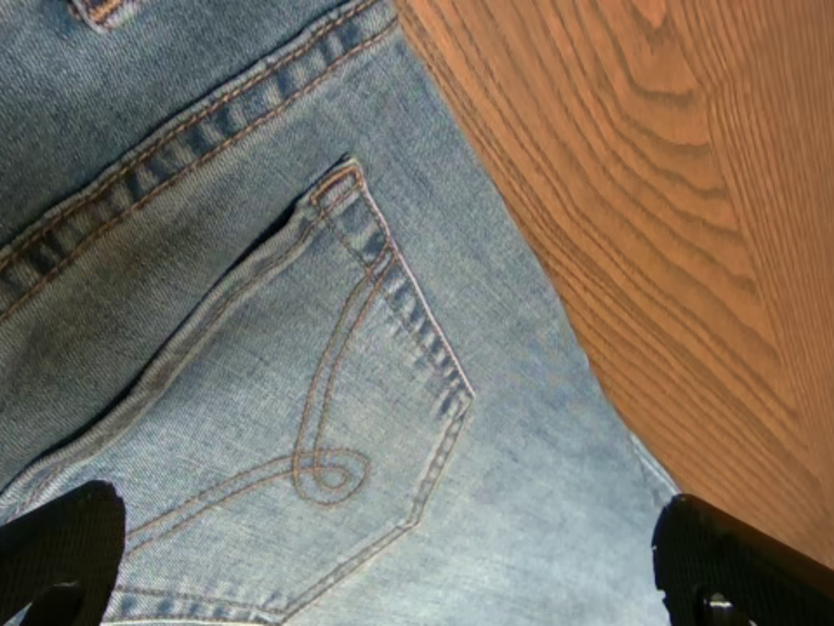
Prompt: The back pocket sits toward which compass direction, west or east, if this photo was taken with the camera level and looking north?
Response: west

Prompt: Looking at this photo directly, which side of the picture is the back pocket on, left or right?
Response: left

